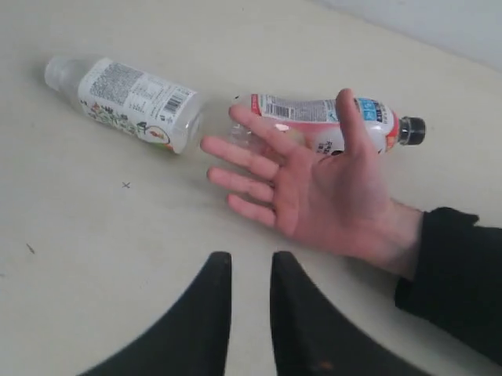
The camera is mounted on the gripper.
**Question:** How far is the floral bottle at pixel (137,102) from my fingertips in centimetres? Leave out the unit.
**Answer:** 31.1

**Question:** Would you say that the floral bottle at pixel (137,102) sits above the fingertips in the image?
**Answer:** yes

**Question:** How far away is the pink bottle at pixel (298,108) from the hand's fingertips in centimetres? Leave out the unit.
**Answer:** 30.3

